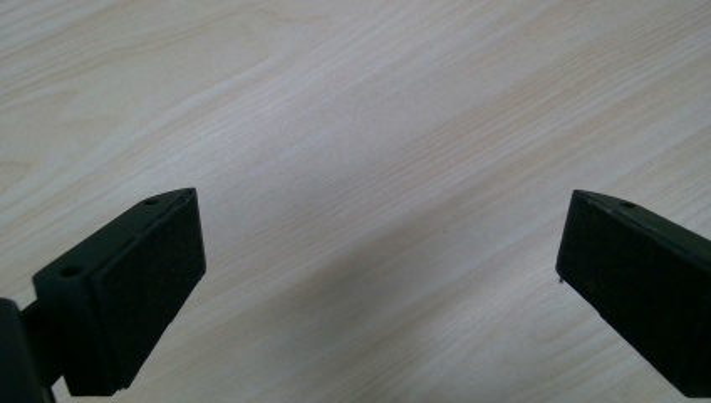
### Give me the depth of the spot at pixel (379, 229). Measure in mm. Leave out the unit.
149

### Give me the depth of the spot at pixel (404, 133). Measure in mm. Leave out the unit.
156

### Give me the depth of the spot at pixel (617, 153). Measure in mm. Leave out the unit.
154

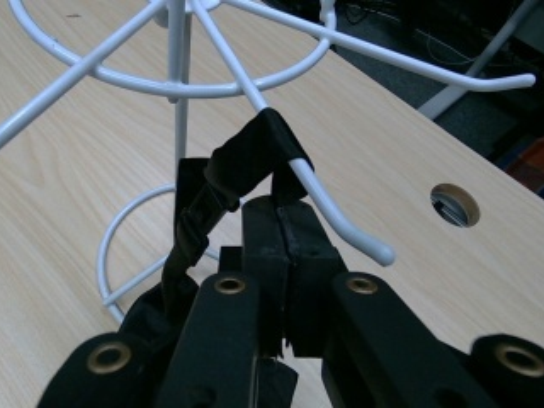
### Give me the depth of the spot at pixel (283, 39). Measure in mm. Leave out the unit.
447

### Give me the depth of the spot at pixel (381, 194). Measure in mm. Leave out the unit.
354

### Give me the depth of the spot at pixel (505, 230). Measure in mm. Leave out the unit.
363

